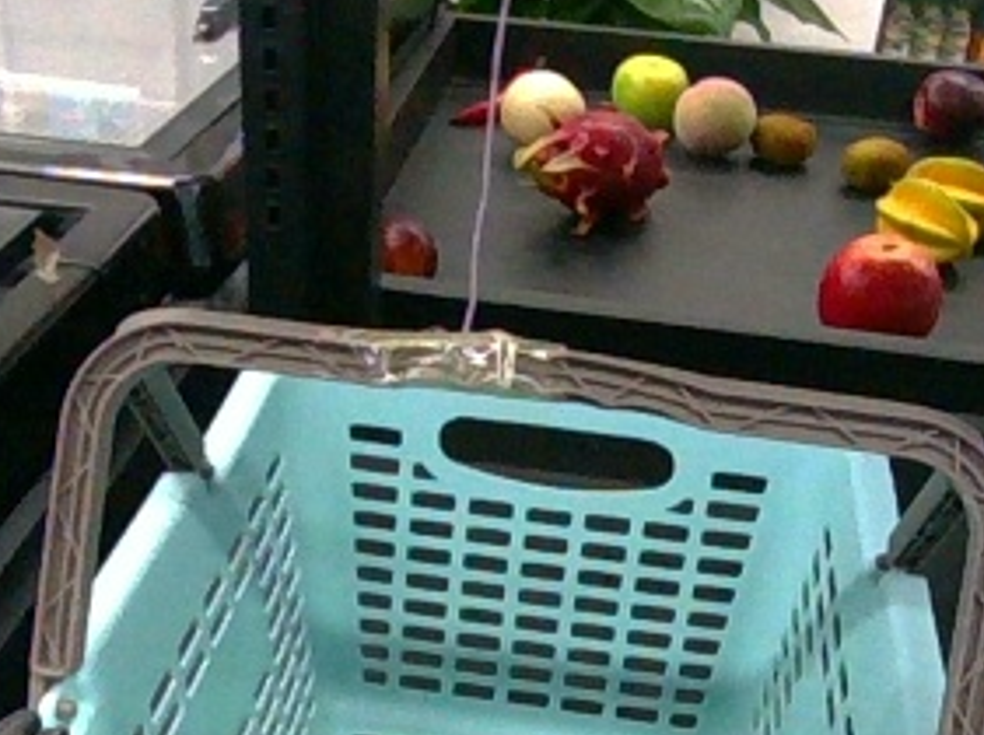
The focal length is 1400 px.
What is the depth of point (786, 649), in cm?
66.6
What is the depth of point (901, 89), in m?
1.608
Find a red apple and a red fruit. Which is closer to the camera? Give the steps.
Red apple: at (880, 281), depth ≈ 111.4 cm
Red fruit: at (600, 162), depth ≈ 125.9 cm
Compare the depths: 111.4 < 125.9
Closer: red apple
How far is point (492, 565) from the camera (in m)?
0.694
